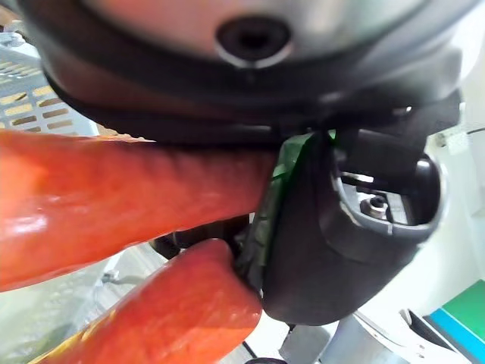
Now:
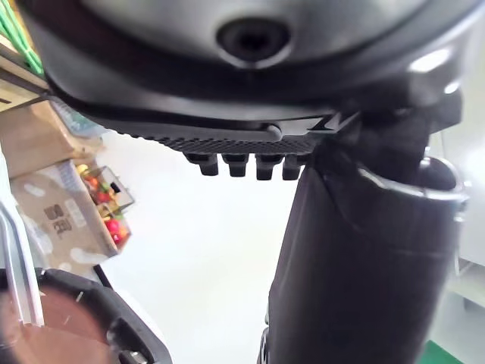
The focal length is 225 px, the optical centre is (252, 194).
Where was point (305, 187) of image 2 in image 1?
moved
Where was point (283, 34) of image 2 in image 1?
on the gripper
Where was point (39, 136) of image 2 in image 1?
hidden
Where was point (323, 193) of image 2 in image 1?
moved
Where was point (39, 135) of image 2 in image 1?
hidden
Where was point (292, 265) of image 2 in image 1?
moved
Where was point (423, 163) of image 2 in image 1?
moved
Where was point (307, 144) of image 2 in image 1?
moved
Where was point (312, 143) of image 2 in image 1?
moved
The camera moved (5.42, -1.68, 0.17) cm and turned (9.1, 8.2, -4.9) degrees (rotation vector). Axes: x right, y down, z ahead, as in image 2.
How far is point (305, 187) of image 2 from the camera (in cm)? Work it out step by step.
In image 1: it moved, so can't triangulate
Depth ≈ 6.5 cm
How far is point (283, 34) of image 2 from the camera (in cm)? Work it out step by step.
In image 1: it moves with the camera, so can't triangulate
Depth ≈ 3.9 cm
